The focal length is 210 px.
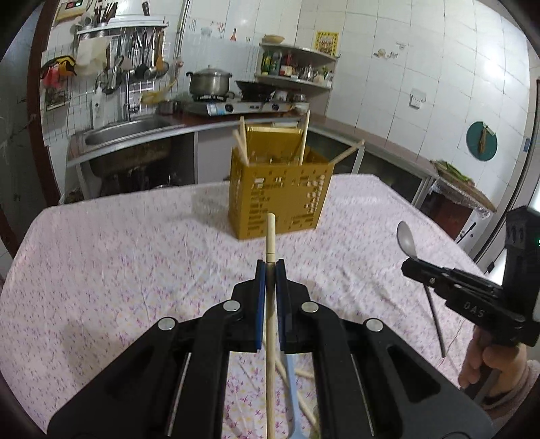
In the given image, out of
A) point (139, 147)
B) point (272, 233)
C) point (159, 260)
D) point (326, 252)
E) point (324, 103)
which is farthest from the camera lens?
point (324, 103)

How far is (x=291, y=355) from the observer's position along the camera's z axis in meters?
0.19

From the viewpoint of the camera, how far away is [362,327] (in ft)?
0.22

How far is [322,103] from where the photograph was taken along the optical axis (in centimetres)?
185.1

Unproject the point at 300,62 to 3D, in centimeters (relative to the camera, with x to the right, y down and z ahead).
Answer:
(29.6, -148.0, 160.6)

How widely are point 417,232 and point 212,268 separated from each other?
47.9 centimetres

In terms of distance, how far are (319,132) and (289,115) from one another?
263mm

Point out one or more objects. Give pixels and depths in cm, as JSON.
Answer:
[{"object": "chopstick", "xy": [270, 236], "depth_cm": 13.5}, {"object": "yellow holder", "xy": [280, 199], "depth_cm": 31.8}, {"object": "table", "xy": [118, 253], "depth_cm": 25.6}]

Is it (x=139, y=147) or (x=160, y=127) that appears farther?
(x=160, y=127)

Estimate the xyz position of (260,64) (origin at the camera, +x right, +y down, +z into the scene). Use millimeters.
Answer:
(-84, -1416, 1584)

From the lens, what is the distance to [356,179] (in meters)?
0.62

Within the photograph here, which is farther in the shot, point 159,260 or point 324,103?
point 324,103

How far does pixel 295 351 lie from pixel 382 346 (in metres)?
0.03

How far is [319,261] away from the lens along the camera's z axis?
32.0 centimetres

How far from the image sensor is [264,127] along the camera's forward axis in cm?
32.1

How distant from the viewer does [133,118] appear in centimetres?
95.6

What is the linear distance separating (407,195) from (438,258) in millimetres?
1057

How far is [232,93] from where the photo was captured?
1457 millimetres
